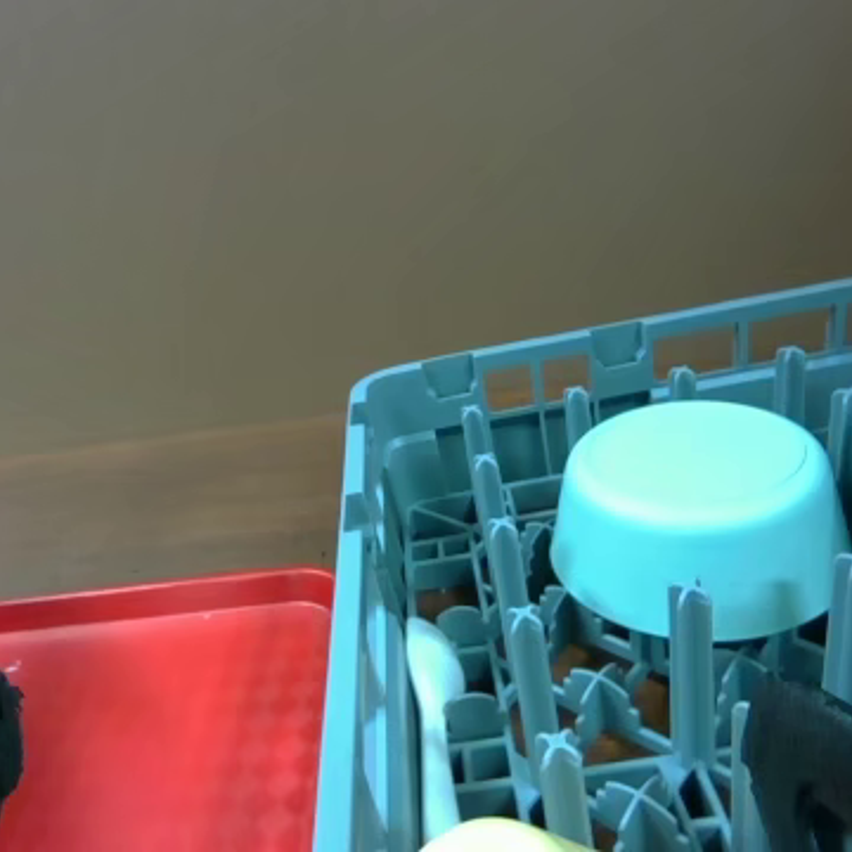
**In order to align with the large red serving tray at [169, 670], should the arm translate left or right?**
Left

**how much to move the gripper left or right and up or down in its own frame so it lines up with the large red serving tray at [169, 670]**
Left 110 mm and down 208 mm

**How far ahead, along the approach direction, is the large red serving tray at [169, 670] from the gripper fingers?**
About 233 mm

